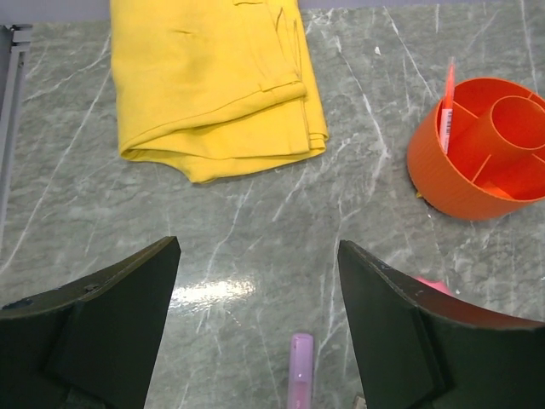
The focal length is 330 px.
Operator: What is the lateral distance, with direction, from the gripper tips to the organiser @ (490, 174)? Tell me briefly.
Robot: From here, 0.248 metres right.
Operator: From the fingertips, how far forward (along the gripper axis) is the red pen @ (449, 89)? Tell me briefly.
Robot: Approximately 0.239 metres.
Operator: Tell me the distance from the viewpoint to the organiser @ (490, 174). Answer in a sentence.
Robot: It's 0.368 metres away.
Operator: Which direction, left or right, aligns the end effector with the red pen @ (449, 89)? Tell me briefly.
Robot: Confirmed: right.
